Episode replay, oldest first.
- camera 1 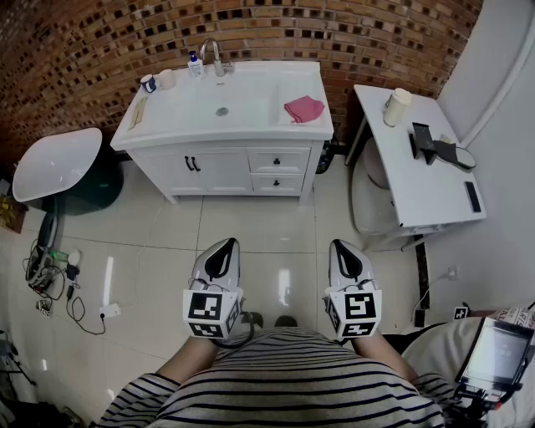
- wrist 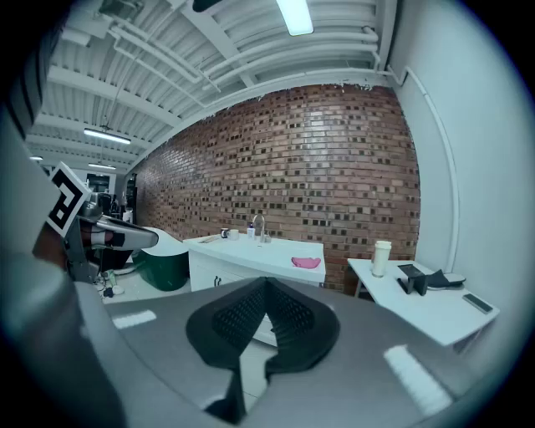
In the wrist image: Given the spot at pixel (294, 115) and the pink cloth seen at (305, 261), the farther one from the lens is the spot at pixel (294, 115).
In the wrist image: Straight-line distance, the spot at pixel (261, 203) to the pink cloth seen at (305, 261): 68 centimetres.
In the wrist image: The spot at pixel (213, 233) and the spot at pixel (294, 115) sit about 153 centimetres from each other.
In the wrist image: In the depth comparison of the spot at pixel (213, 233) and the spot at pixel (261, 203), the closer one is the spot at pixel (261, 203).
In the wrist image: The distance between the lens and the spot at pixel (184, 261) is 136 centimetres.
